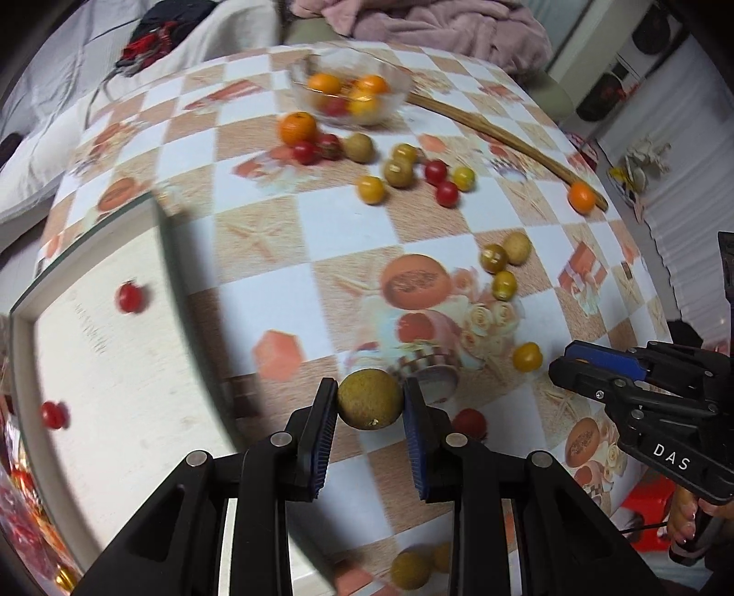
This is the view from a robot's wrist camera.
For this image, determine the depth of the spot at pixel (531, 291).
Answer:
About 21.0 cm from the camera.
Which sits in front relative to the camera, the spot at pixel (453, 371) or the spot at pixel (382, 503)?
Answer:
The spot at pixel (382, 503) is the nearer one.
How far does the camera sit from the spot at pixel (331, 511)?
Answer:
14.0 cm or so.
Give an estimate of the distance between the spot at pixel (236, 399) and the spot at pixel (453, 371).
Answer:
Close to 13.9 cm.
What's the distance from my viewpoint to the spot at pixel (374, 438)?
Answer:
15.9 cm from the camera.
